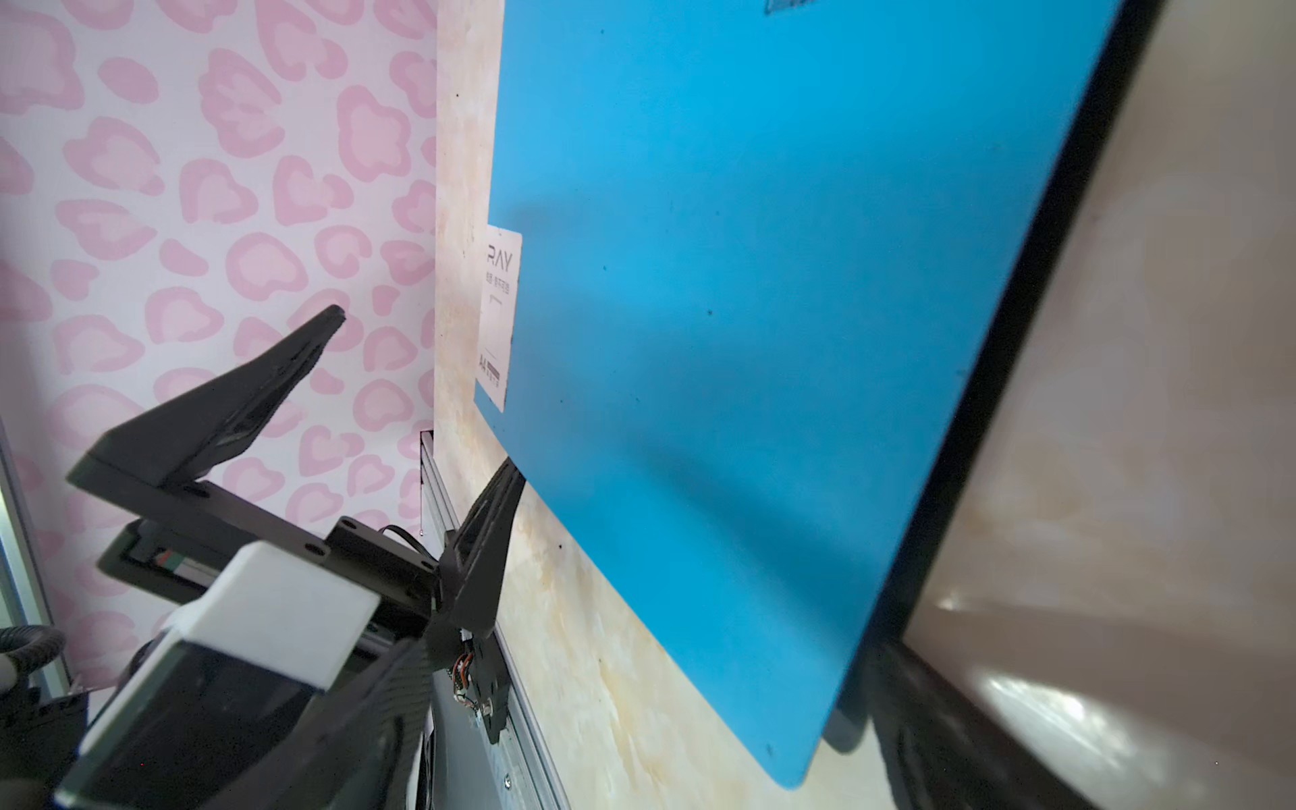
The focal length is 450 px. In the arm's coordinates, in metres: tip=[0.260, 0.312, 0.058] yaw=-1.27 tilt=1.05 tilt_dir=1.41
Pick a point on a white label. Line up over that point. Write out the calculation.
White label: at (501, 257)
Where the gripper would land: (750, 617)
Gap right in the image ≈ -0.150 m
Gap up in the image ≈ 0.109 m
Image right, in the arm's axes = (cos(yaw), sin(yaw)) = (cos(-1.27), sin(-1.27)) = (0.296, -0.955)
Image up, in the arm's axes = (-sin(yaw), cos(yaw)) = (0.955, 0.296)
Move = gap right * image right + gap up * image up = -0.150 * (0.296, -0.955) + 0.109 * (0.955, 0.296) = (0.060, 0.176) m
Target = tip + move = (0.260, 0.312) + (0.060, 0.176) = (0.320, 0.488) m
Distance to move = sqrt(0.060^2 + 0.176^2) = 0.186 m
Already lined up (within 0.02 m)? 0.186 >= 0.02, so no
